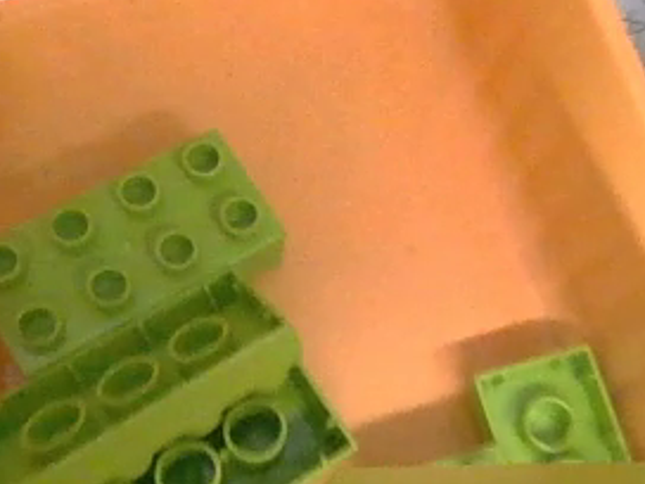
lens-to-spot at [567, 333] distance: 23.3 cm
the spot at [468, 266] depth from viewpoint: 24.0 cm
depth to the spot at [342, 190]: 24.5 cm
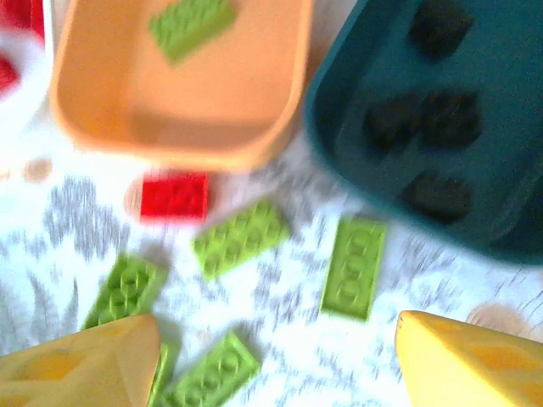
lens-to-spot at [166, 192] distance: 23.5 cm
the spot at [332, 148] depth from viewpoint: 23.8 cm
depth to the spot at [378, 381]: 21.3 cm
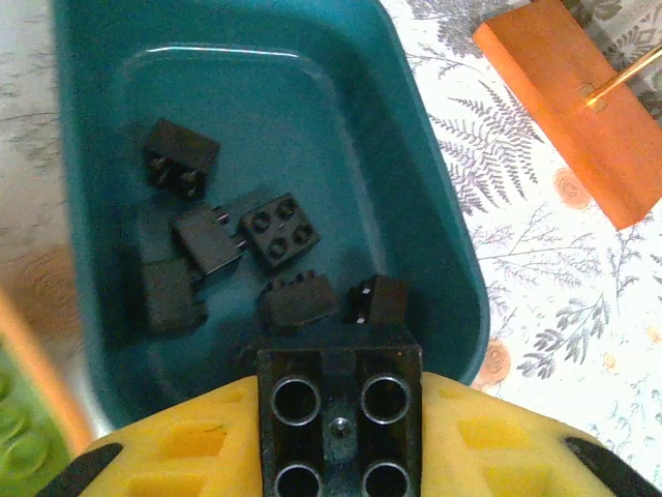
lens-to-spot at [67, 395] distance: 12.2 cm
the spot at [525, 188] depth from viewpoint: 31.8 cm
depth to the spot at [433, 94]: 31.6 cm
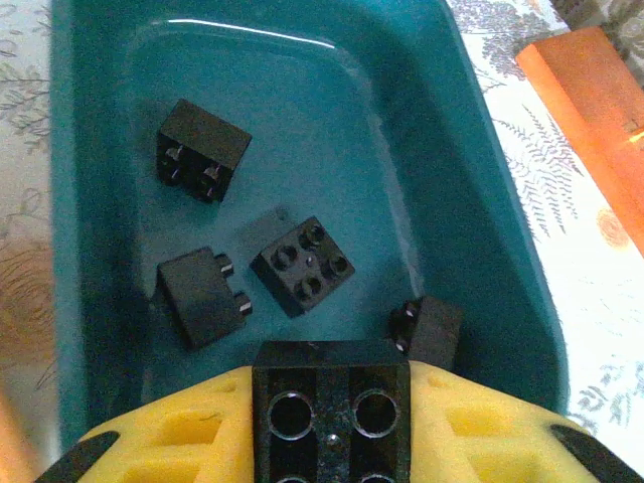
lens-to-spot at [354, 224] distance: 20.5 cm
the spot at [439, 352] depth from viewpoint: 16.3 cm
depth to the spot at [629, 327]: 27.3 cm
